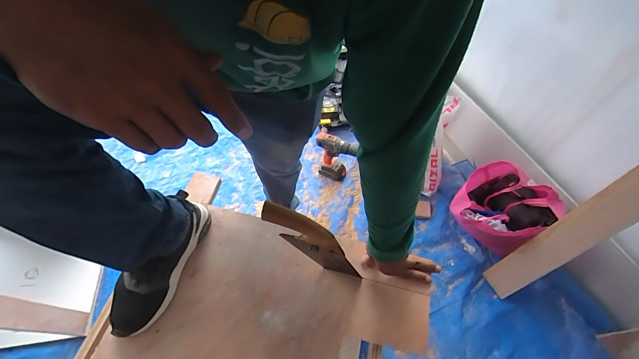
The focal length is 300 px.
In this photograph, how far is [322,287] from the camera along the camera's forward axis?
628 mm

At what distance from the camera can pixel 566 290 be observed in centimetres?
115.6

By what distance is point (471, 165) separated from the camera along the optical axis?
1377 millimetres

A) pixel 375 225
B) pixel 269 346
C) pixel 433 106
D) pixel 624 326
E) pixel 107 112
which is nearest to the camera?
pixel 107 112

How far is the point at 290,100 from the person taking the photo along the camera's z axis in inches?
20.64

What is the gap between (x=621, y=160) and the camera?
0.741 meters

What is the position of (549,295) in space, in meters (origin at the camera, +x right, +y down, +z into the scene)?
(0.870, 0.439, 1.131)

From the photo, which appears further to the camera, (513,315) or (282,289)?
(513,315)

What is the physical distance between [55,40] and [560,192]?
4.449 feet

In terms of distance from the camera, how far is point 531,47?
1.158 meters

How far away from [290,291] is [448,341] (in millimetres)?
744

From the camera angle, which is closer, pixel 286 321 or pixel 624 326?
pixel 286 321

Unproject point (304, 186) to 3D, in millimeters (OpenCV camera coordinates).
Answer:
(-68, 34, 1379)

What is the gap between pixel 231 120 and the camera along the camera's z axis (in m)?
0.255

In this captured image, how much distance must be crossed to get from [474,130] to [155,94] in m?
1.409

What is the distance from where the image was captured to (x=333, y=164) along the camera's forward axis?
4.391 feet

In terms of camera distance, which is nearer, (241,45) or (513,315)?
(241,45)

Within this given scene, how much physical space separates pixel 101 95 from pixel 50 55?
3.0 centimetres

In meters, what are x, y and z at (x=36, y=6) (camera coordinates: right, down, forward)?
(-0.155, -0.094, 0.164)

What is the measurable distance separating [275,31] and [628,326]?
1477 millimetres

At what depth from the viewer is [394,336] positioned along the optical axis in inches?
22.57

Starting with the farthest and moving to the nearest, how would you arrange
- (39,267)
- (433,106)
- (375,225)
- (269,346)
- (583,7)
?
(39,267) → (583,7) → (269,346) → (375,225) → (433,106)

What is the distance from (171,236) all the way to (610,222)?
1.142 metres
